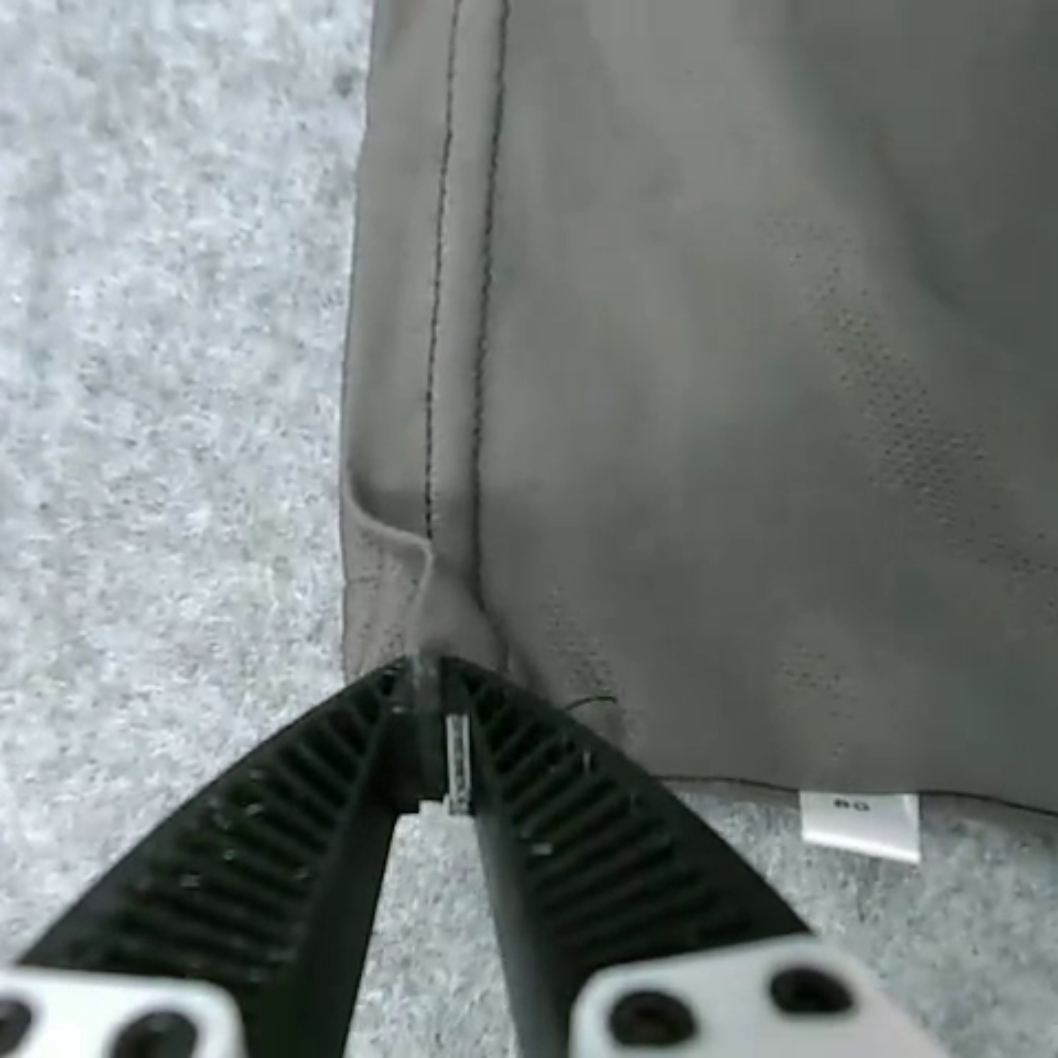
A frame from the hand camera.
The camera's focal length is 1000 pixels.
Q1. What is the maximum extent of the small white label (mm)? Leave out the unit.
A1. 17

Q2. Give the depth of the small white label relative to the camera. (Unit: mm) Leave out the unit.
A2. 145

